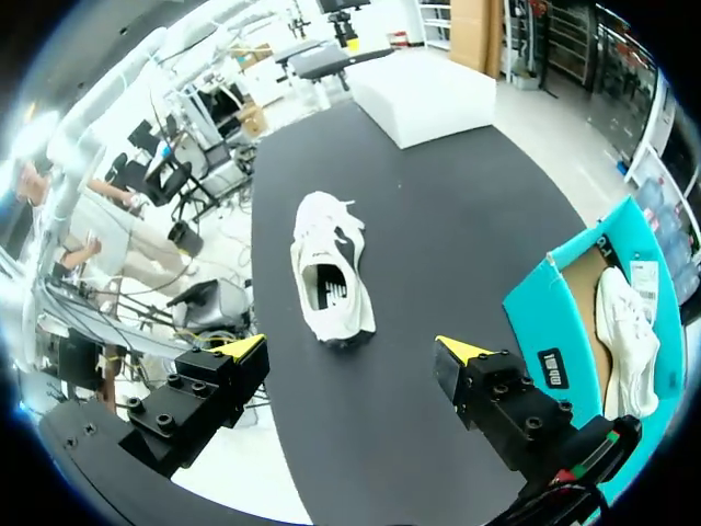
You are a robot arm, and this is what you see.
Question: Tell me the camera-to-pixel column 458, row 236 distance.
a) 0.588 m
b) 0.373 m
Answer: b

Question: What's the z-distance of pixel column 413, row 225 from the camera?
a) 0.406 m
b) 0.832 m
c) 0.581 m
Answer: a

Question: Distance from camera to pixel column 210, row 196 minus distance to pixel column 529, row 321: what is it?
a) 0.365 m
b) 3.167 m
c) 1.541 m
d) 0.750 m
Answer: c

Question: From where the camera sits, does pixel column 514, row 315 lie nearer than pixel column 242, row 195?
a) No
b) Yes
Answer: b

